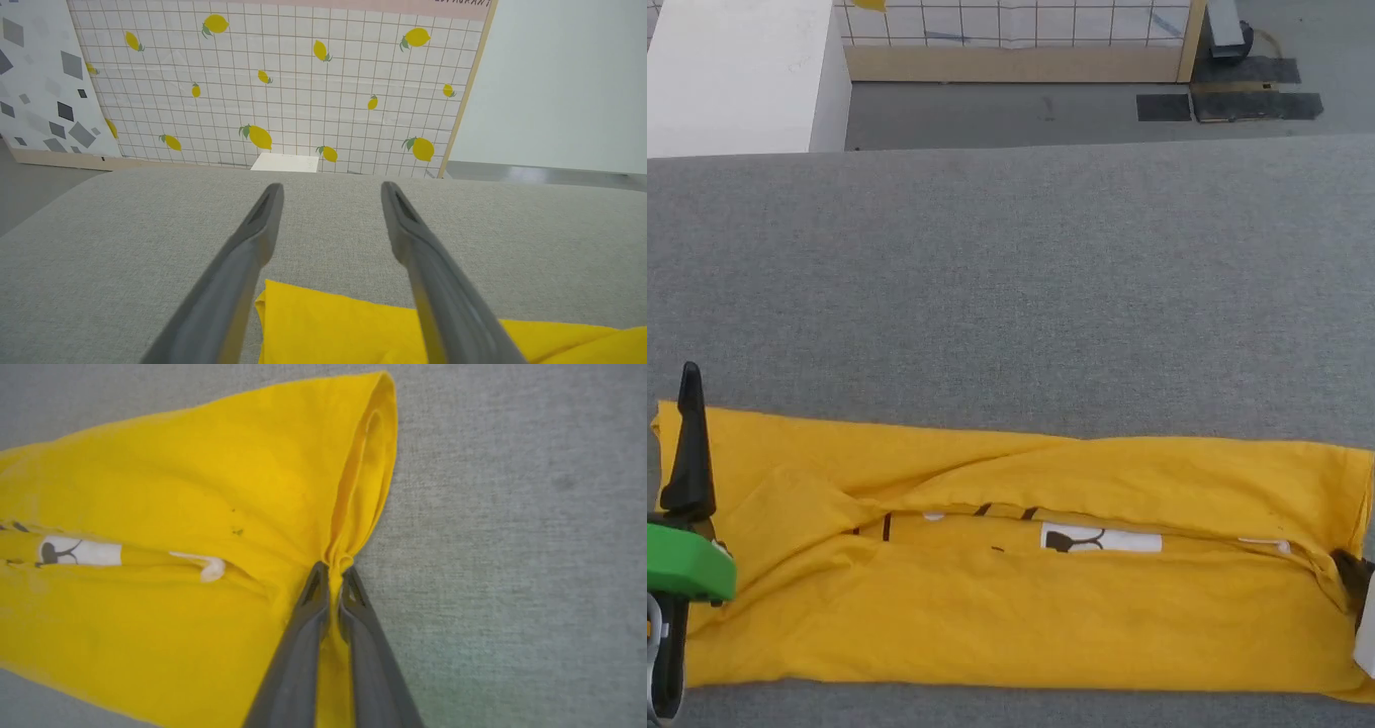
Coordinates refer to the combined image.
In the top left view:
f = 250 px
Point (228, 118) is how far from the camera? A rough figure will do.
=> around 35 in
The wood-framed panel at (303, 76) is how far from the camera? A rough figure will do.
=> around 31 in
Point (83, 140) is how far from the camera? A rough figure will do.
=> around 38 in
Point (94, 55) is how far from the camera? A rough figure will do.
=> around 31 in
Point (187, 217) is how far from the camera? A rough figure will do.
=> around 12 in
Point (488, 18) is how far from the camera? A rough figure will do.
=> around 27 in
